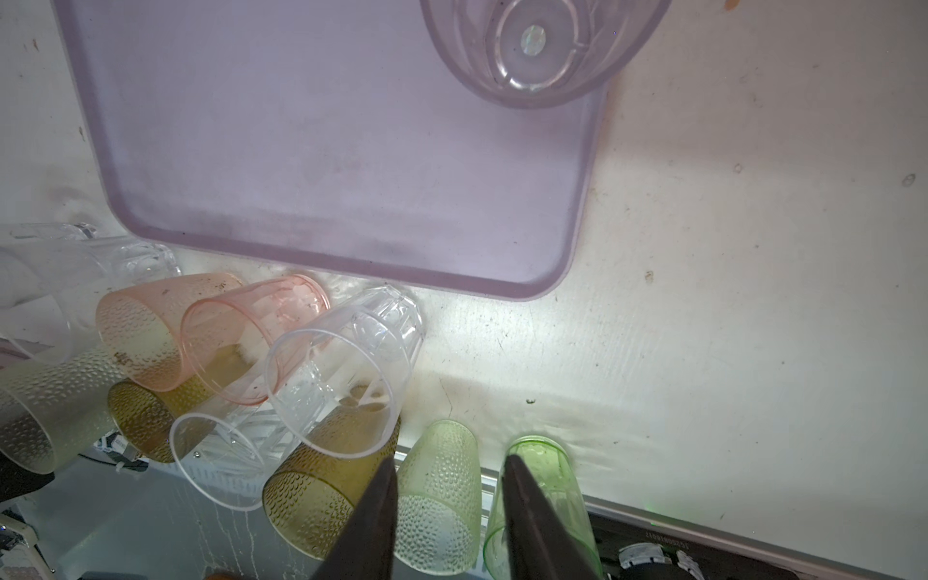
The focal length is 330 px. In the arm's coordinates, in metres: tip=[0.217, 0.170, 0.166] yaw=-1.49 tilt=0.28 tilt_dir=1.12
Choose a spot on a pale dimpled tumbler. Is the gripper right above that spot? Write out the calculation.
Pale dimpled tumbler: pixel (440, 470)
Where the gripper would land: (491, 299)
Offset right in the image ≈ -0.027 m
Offset up in the image ≈ -0.109 m
Image right, in the arm's axes = (cos(yaw), sin(yaw)) = (cos(-1.49), sin(-1.49)) = (0.081, -0.997)
Image up, in the arm's axes = (-sin(yaw), cos(yaw)) = (0.997, 0.081)
Move = offset right × image right + offset up × image up = -0.027 × (0.081, -0.997) + (-0.109) × (0.997, 0.081) = (-0.111, 0.018) m
Target = tip + move = (0.217, 0.170) + (-0.111, 0.018) = (0.106, 0.188) m
Length of the move = √((-0.111)² + 0.018²) = 0.112 m
Lined up (within 0.02 m)? 0.112 ≥ 0.02, so no
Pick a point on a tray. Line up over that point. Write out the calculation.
Tray: pixel (291, 136)
Where the gripper would land: (491, 299)
Offset right in the image ≈ -0.147 m
Offset up in the image ≈ 0.100 m
Image right, in the arm's axes = (cos(yaw), sin(yaw)) = (cos(-1.49), sin(-1.49)) = (0.081, -0.997)
Image up, in the arm's axes = (-sin(yaw), cos(yaw)) = (0.997, 0.081)
Move = offset right × image right + offset up × image up = -0.147 × (0.081, -0.997) + 0.100 × (0.997, 0.081) = (0.088, 0.155) m
Target = tip + move = (0.217, 0.170) + (0.088, 0.155) = (0.305, 0.325) m
Length of the move = √(0.088² + 0.155²) = 0.178 m
Lined up already (within 0.02 m)? 0.178 ≥ 0.02, so no
